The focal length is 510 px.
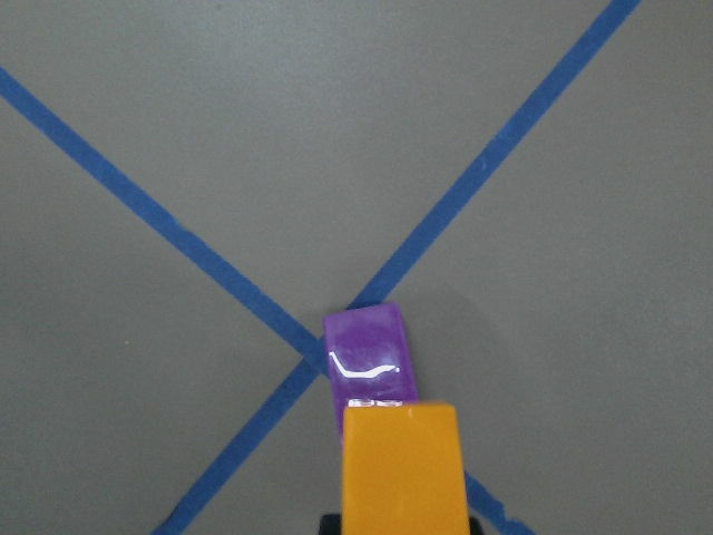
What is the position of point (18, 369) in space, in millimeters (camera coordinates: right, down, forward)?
(-150, 46, 227)

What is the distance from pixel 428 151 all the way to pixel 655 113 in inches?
3.87

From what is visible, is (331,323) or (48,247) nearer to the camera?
(331,323)

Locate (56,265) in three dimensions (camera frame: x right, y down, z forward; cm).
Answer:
(-13.4, 0.0, 22.9)

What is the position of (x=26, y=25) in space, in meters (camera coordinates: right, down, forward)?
(-0.153, -0.111, 0.237)

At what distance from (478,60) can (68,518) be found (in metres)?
0.27

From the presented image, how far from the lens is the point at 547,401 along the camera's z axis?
215 millimetres

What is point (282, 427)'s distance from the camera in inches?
8.66

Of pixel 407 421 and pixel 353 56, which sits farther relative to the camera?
pixel 353 56

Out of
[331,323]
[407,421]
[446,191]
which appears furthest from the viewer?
[446,191]

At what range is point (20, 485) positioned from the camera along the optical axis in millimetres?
224

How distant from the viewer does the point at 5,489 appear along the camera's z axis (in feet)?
0.73

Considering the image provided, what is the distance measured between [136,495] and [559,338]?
193 mm

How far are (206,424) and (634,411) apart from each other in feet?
0.59

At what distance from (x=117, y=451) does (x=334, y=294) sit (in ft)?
0.38

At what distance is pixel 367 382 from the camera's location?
0.633ft

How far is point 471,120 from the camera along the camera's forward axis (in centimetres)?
22.4

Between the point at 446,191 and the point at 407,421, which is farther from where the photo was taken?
the point at 446,191

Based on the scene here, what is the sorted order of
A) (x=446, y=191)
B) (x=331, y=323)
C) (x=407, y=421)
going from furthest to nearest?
1. (x=446, y=191)
2. (x=331, y=323)
3. (x=407, y=421)

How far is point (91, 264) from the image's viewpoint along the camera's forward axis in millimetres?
228

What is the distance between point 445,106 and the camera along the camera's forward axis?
225mm

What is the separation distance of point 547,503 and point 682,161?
0.508ft

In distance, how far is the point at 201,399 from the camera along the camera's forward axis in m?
0.22
